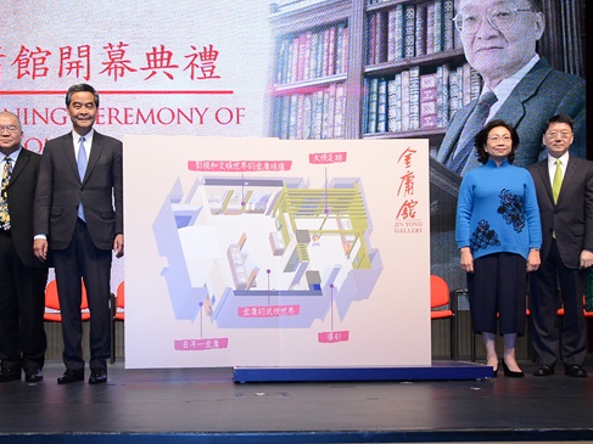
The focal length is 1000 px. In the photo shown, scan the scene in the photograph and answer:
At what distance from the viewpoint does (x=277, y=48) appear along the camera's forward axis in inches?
292

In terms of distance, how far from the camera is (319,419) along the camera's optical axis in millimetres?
3334

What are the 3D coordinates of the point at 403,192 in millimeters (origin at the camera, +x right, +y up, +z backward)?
(519, 143, -4865)

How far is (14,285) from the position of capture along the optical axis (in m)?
4.87

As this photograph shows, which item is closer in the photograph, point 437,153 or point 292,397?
point 292,397

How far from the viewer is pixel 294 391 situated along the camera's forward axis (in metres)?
4.32

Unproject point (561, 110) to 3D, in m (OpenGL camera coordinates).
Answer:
(2.00, 0.85, -7.59)

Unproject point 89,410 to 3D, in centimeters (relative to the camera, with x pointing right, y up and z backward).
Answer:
(-76, -69, -364)

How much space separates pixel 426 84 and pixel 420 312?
3056 mm

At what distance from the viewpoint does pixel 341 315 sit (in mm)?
4769

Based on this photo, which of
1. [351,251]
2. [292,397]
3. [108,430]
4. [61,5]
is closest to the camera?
[108,430]

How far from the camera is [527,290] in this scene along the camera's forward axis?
5331mm

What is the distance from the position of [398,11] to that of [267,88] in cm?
116

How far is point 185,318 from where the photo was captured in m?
4.66

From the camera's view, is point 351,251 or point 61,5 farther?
point 61,5

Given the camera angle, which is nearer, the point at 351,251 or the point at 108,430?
the point at 108,430

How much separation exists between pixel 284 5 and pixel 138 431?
4937 mm

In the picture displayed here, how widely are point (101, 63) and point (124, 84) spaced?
9.1 inches

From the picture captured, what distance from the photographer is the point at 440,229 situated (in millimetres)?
7665

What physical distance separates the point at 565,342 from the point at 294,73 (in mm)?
3219

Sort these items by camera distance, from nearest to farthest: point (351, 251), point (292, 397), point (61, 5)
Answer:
1. point (292, 397)
2. point (351, 251)
3. point (61, 5)

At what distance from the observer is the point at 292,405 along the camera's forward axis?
3766 millimetres

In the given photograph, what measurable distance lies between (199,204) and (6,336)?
1185mm
